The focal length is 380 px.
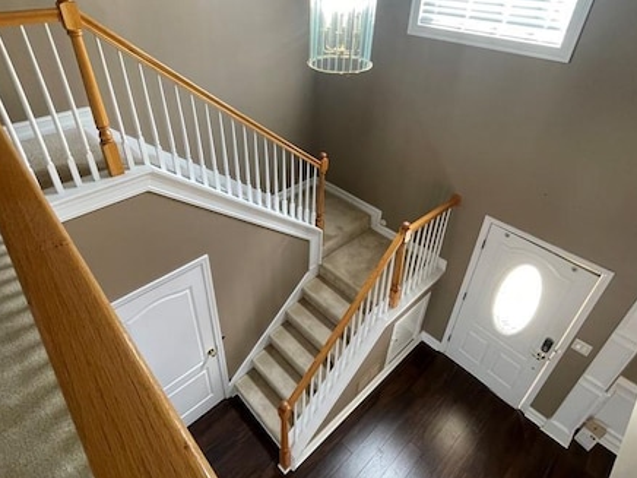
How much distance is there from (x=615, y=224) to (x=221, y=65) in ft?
11.0

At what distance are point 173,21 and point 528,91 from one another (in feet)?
9.13

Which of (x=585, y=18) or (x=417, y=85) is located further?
(x=417, y=85)

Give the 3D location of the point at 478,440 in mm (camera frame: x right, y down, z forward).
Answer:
(1460, 1822, 3788)

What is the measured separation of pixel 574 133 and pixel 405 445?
9.72 feet

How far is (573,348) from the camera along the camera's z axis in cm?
336

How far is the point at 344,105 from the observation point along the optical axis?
4.03 metres

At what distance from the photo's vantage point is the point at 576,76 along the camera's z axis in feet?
8.25

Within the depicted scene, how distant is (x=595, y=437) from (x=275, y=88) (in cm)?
437

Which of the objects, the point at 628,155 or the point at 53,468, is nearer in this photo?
the point at 53,468

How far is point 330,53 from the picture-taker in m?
2.40

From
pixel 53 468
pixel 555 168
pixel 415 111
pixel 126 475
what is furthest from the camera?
pixel 415 111

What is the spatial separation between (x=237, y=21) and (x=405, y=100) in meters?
1.70

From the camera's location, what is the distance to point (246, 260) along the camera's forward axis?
3250mm

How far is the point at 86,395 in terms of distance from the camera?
1.35 ft

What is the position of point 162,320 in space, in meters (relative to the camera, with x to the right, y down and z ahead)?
(-1.21, 0.61, 2.96)

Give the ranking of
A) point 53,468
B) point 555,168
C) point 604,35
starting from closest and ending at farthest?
1. point 53,468
2. point 604,35
3. point 555,168

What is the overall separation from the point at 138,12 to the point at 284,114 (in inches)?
69.3

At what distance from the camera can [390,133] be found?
3.74 m

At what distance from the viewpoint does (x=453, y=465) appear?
3.59m

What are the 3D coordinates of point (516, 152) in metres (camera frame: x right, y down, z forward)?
(1.56, -0.70, 3.00)

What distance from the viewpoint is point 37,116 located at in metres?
2.50

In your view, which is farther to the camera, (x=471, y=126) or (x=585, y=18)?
(x=471, y=126)
